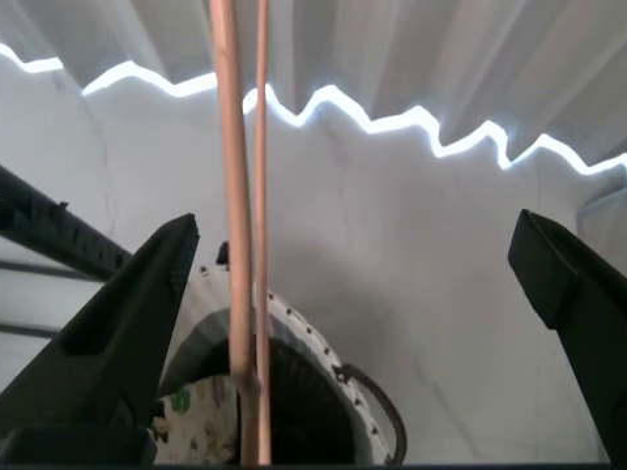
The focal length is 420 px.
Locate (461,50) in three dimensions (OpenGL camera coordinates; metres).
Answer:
(0.302, 0.377, -0.856)

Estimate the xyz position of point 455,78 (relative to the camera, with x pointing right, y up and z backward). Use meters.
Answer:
(0.316, 0.348, -0.939)

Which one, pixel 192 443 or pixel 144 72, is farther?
pixel 144 72

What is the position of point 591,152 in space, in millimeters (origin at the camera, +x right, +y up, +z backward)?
(732, 219, -1094)

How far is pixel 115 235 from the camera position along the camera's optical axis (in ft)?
3.500

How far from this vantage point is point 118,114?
3.799 ft

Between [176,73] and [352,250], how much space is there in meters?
0.636

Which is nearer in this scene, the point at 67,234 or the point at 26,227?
the point at 26,227

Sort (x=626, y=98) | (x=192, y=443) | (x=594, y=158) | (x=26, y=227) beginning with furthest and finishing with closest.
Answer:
(x=594, y=158)
(x=626, y=98)
(x=192, y=443)
(x=26, y=227)

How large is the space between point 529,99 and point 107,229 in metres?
1.059

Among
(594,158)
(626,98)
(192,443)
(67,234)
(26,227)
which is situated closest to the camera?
(26,227)

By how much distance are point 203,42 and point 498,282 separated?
934 millimetres

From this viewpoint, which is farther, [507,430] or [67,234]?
[507,430]

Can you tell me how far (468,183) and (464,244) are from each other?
0.176m

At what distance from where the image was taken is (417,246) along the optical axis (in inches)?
42.90

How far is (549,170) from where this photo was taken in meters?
1.165

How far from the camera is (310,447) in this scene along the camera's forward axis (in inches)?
35.87

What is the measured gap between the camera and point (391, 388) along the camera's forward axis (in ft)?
3.230

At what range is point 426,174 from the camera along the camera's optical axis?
1.149 metres

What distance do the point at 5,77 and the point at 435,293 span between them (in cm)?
129.3

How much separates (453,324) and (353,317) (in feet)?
0.816

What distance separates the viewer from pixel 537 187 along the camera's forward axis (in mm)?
1154

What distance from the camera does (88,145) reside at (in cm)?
113.3
